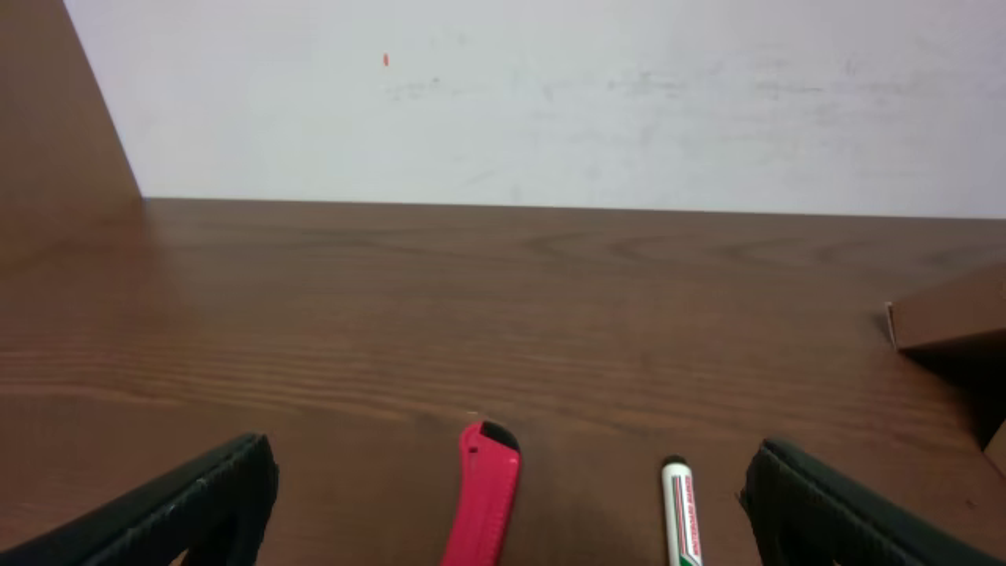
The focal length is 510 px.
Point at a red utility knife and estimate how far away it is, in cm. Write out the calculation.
Location: (483, 503)
Endpoints: (459, 493), (513, 501)
Apparent span = sqrt((513 - 459)**2 + (501 - 493)**2) = 55 px
True span ~ 2.9 cm
Distance = focal length * true span / apparent span = 510 * 2.9 / 55 = 26.9 cm
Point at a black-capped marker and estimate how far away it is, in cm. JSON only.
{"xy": [678, 511], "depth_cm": 25.8}
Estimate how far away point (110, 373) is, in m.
0.377
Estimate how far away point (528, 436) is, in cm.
31.9
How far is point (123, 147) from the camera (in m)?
0.633
